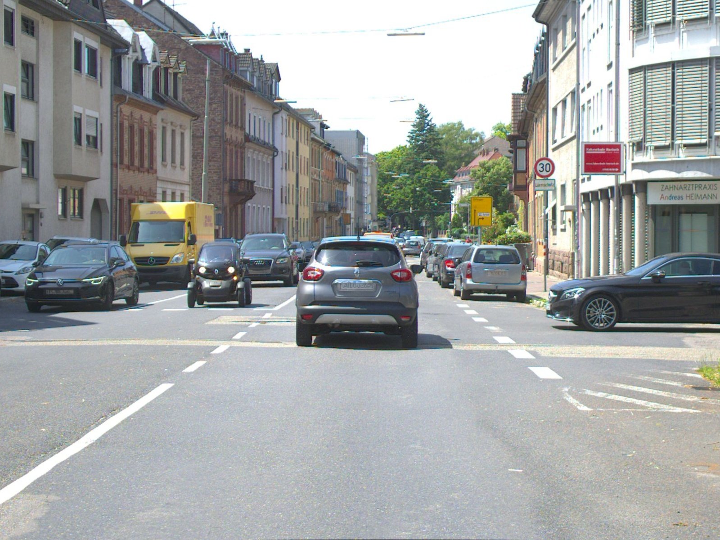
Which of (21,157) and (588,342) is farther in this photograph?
(21,157)

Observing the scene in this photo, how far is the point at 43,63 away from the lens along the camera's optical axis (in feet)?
182

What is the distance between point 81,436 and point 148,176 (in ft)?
198

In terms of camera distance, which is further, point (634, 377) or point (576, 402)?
point (634, 377)

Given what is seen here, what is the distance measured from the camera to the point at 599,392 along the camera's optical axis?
15.4m

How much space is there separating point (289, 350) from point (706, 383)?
19.4 feet

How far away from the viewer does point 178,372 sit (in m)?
16.9

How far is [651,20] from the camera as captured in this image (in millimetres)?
35718

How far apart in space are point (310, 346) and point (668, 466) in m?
11.3

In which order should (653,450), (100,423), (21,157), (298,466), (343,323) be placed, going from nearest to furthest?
(298,466)
(653,450)
(100,423)
(343,323)
(21,157)

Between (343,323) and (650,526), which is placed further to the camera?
(343,323)

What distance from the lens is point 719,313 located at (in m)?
26.8

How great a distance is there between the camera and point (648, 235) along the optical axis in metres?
35.8

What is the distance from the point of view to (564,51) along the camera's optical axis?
5918cm

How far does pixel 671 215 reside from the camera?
3566cm

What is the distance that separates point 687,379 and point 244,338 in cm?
777

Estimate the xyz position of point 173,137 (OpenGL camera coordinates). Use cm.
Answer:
(-923, 656, -7667)

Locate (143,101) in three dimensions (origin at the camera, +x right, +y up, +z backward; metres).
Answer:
(-9.73, 7.55, -69.54)

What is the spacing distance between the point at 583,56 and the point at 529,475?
43.3 m

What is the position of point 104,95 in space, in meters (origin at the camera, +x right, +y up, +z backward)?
(-10.02, 6.80, -60.60)

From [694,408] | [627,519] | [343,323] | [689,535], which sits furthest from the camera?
[343,323]

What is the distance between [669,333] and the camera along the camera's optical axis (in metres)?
25.1

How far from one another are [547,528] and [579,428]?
429 cm
